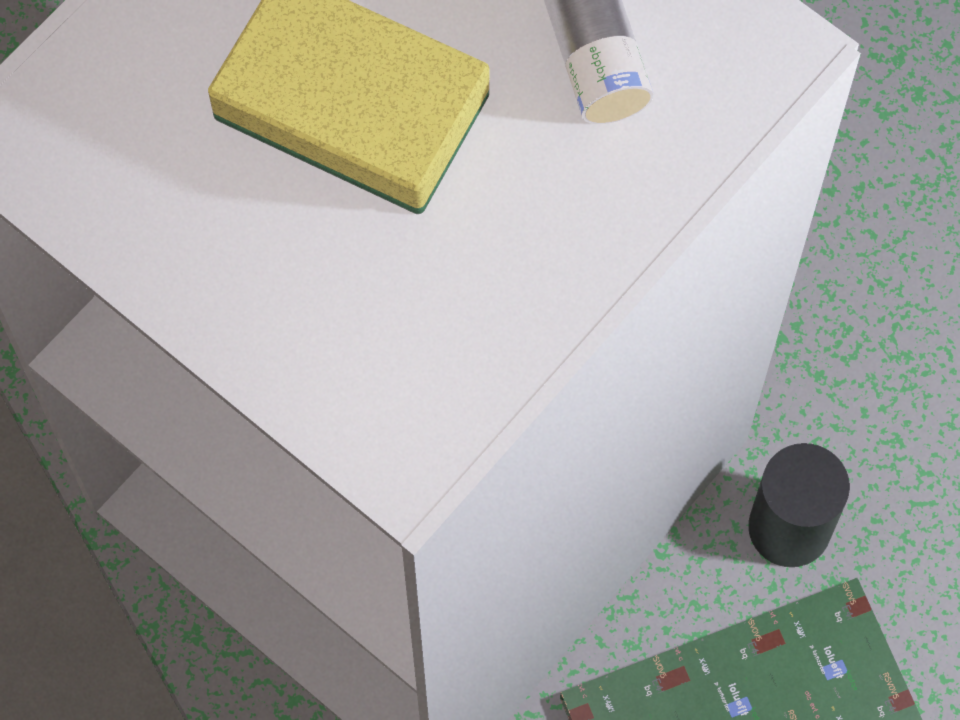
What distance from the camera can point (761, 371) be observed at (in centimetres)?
156.0

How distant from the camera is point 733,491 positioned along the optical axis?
1.69 meters

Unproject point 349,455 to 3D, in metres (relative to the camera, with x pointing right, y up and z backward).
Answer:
(-0.055, -0.040, -1.122)

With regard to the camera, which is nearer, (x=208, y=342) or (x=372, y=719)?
(x=208, y=342)

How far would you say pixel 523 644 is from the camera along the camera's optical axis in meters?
1.50

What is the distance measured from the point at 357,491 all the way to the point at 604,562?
0.45m

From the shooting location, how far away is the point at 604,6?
1.16 metres

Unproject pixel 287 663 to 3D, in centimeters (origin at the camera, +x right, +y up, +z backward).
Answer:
(-11.9, -18.8, -164.1)

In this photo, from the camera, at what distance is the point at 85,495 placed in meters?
1.65

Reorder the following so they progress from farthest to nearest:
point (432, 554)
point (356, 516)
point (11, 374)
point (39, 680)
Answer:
point (39, 680) → point (11, 374) → point (356, 516) → point (432, 554)

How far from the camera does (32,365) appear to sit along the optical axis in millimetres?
1423

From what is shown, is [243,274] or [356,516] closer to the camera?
[243,274]

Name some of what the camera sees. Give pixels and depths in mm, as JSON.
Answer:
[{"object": "cylinder", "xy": [798, 504], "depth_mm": 1591}]

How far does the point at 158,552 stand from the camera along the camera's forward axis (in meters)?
1.67

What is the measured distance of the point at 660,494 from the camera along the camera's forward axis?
1550 mm

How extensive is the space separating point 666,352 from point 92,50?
0.31 meters

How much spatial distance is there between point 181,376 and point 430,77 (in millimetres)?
329

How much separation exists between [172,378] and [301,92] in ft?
1.02
